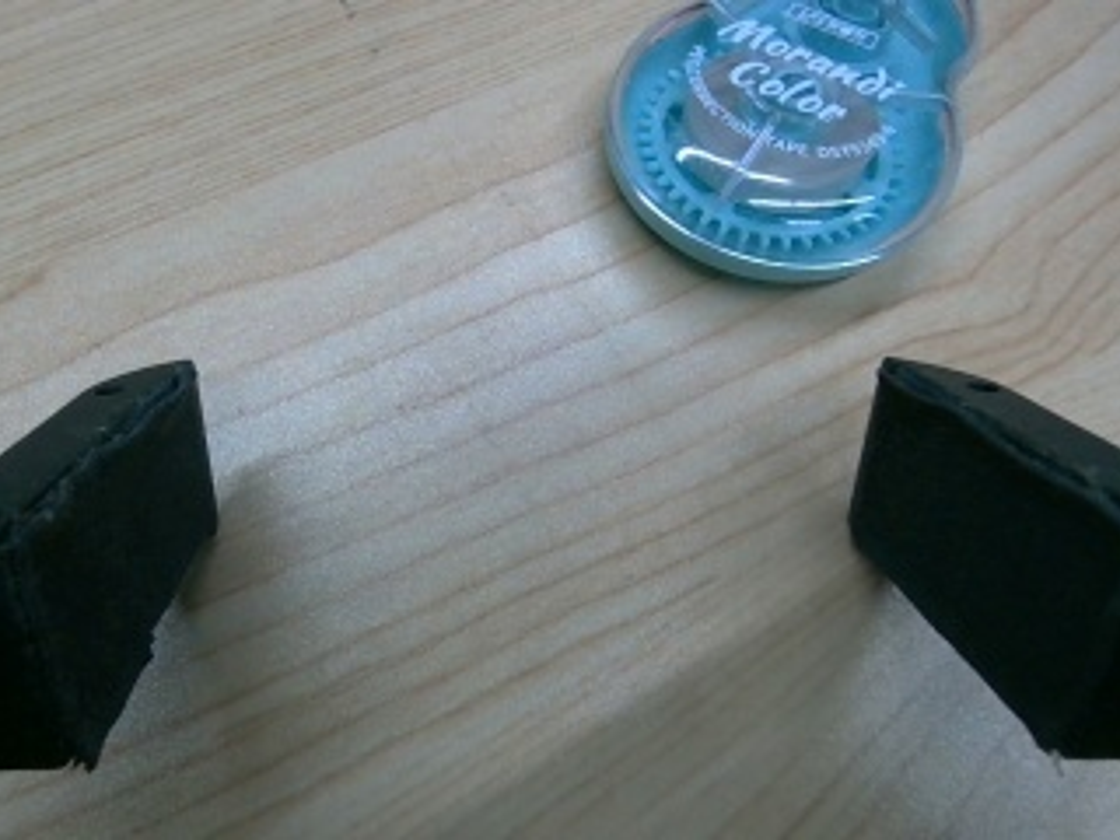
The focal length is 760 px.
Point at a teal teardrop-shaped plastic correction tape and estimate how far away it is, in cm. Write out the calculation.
Location: (785, 148)
Edge pixels: (607, 141), (957, 141)
Size in the image = 957 - 607 = 350 px
Real size ≈ 4.9 cm
Depth = focal length * real size / size in the image = 760 * 4.9 / 350 = 10.6 cm
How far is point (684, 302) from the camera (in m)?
0.110
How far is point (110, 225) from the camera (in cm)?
11.5
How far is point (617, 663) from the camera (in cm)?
9.0
